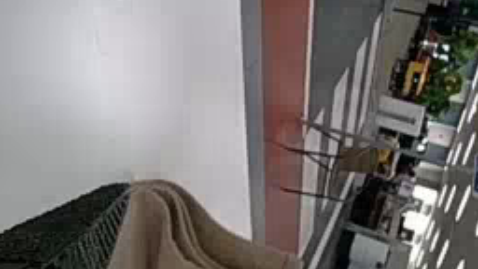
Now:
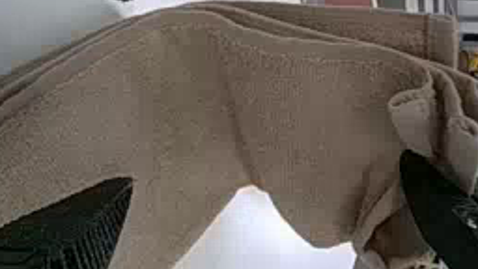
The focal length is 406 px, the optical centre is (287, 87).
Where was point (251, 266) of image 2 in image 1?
out of view
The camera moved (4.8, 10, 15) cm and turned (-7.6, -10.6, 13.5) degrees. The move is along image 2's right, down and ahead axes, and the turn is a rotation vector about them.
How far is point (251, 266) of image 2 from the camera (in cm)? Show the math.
In image 1: out of view, so can't triangulate
Depth by eye: about 44.1 cm
